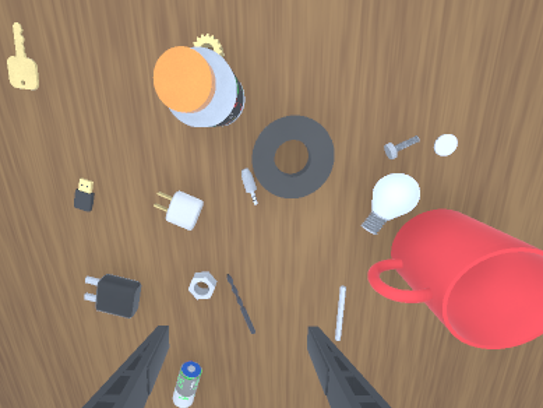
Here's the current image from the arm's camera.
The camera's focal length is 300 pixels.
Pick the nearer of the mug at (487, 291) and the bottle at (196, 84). the bottle
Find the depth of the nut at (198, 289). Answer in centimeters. around 31.3 centimetres
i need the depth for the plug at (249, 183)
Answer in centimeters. around 28.1 centimetres
